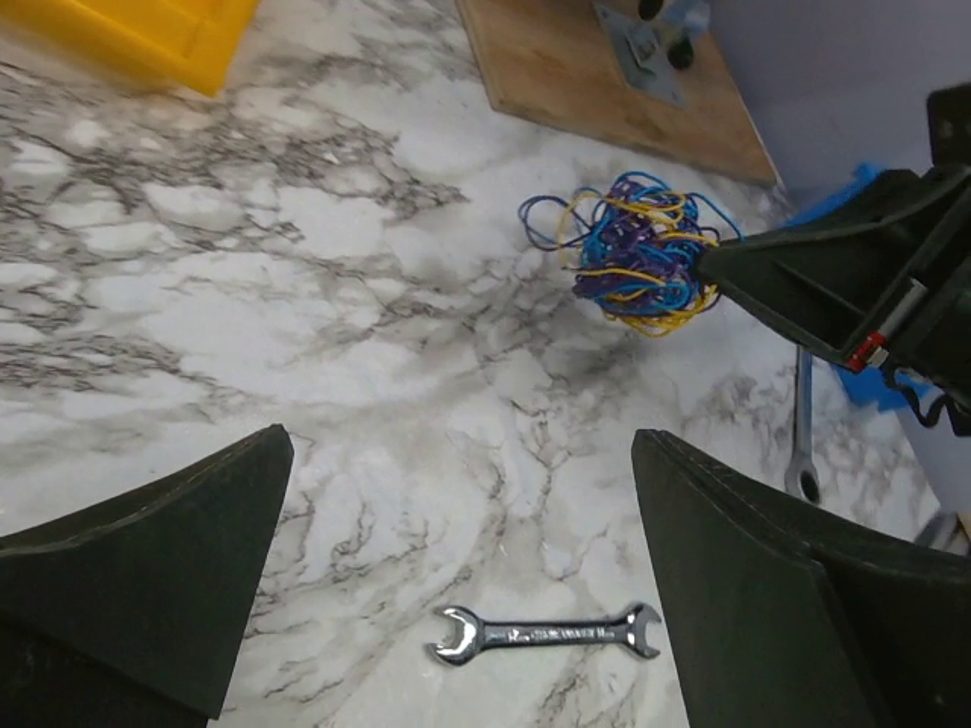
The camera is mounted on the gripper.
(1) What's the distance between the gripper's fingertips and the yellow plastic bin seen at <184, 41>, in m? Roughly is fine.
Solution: roughly 0.22m
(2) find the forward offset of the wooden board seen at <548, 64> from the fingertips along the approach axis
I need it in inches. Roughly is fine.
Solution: 16in from the fingertips.
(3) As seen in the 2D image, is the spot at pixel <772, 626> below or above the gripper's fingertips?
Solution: The spot at pixel <772, 626> appears below the gripper's fingertips in the 2D image.
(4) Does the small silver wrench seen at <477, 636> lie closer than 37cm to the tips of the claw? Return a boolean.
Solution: true
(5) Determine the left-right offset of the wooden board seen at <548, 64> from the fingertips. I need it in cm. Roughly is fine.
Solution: Just about 5cm right.
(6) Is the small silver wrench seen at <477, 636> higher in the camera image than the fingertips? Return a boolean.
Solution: False.
